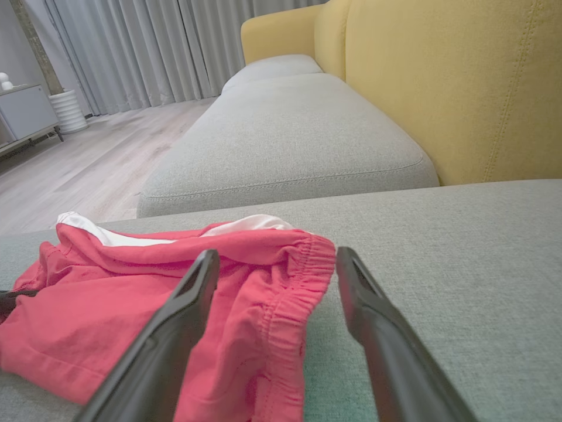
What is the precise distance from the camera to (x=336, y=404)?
0.456 ft

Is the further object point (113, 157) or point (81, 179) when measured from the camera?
point (113, 157)

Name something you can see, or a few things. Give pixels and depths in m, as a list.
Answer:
- wood floor (73, 164): 1.961 m
- waistband (302, 276): 0.144 m

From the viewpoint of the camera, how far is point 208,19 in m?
3.121

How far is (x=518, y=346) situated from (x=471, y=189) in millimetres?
225

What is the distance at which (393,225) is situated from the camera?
27.3cm

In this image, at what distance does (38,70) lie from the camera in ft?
9.096

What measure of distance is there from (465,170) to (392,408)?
51.6 cm

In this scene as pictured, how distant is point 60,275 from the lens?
0.234 m

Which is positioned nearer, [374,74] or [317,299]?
[317,299]

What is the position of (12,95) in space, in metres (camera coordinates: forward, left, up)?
(2.137, 2.047, 0.881)

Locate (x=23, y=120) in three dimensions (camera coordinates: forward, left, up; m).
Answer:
(2.212, 2.022, 0.715)

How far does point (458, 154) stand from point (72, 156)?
248.8cm

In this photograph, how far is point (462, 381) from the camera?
0.469 feet

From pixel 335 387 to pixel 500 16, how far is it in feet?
1.586

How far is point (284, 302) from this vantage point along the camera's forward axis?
0.419 ft

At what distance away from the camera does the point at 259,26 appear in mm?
2540
